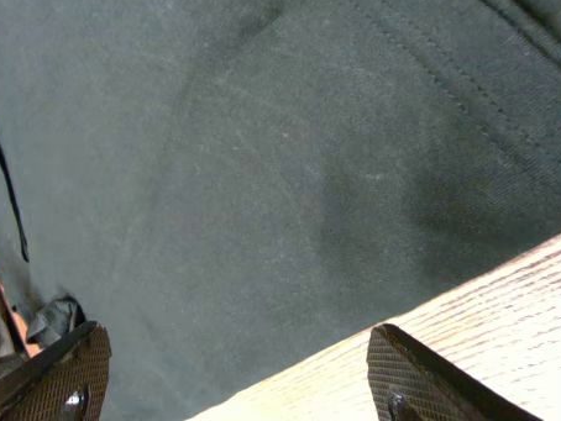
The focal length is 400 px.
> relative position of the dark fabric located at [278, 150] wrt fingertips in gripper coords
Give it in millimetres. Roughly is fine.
right: 16, then up: 22, then forward: 82
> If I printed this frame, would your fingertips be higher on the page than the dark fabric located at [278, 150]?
no
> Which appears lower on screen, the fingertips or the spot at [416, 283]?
the fingertips
